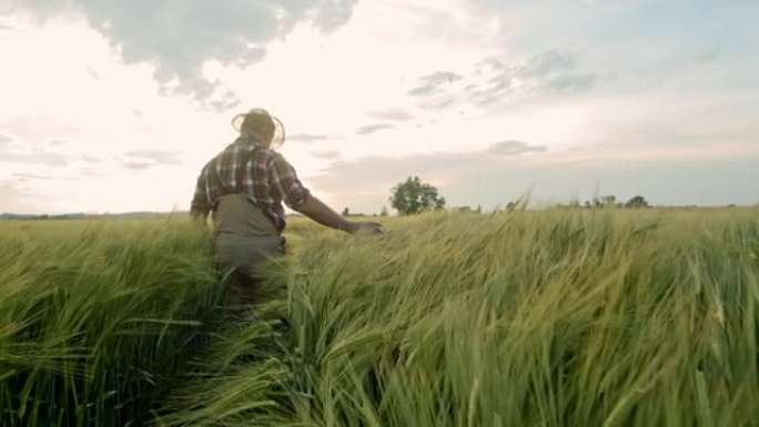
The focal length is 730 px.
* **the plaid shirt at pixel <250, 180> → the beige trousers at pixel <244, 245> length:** 0.42 m.
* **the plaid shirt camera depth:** 4.56 m.
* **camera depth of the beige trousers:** 4.43 m.
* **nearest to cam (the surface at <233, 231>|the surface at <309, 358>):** The surface at <309, 358>.
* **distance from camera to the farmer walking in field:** 4.57 m.
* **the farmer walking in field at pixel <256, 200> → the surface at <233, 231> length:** 0.25 m.
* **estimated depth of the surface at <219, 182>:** 4.65 m.
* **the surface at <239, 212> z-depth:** 4.51 m.
